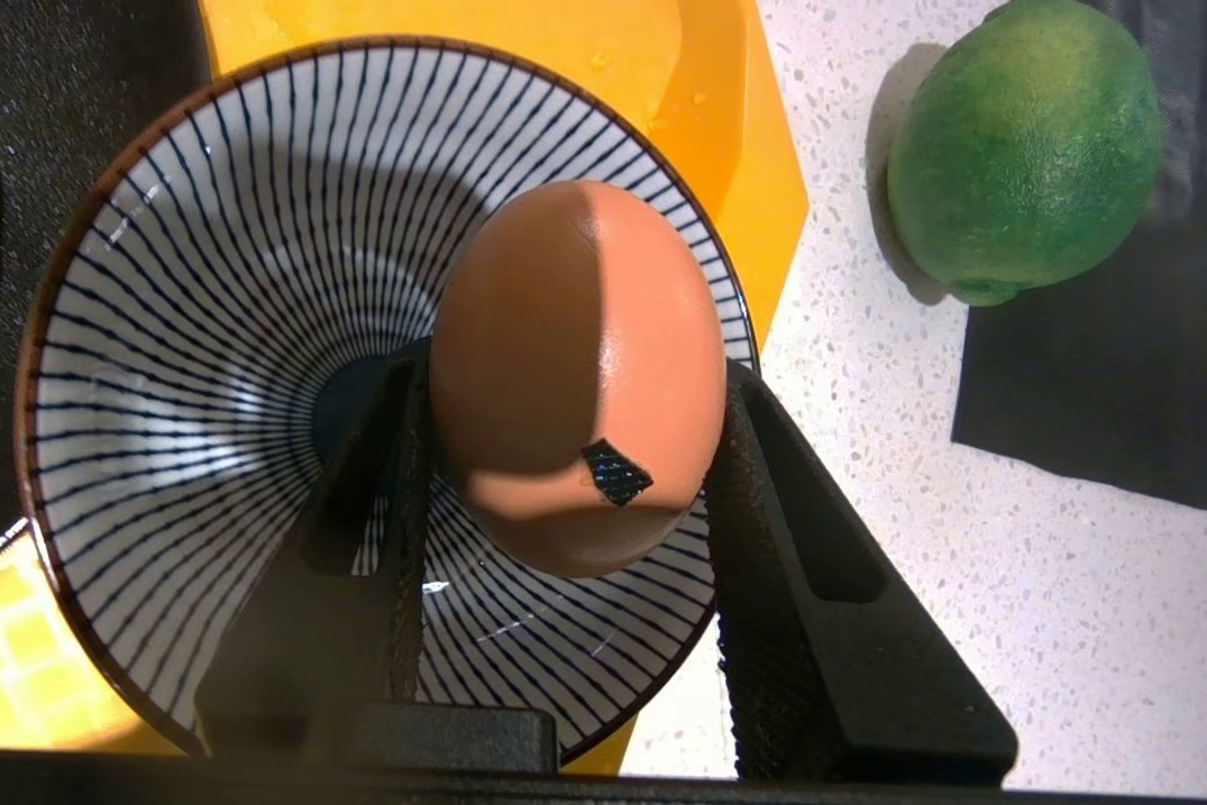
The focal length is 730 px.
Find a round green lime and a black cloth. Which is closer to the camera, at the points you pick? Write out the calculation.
Round green lime: at (1025, 147), depth ≈ 18.5 cm
Black cloth: at (1081, 381), depth ≈ 26.4 cm
Comparison: 18.5 < 26.4
Answer: round green lime
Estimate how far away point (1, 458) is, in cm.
11.9
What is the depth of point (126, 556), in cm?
9.5
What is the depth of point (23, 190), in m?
0.119
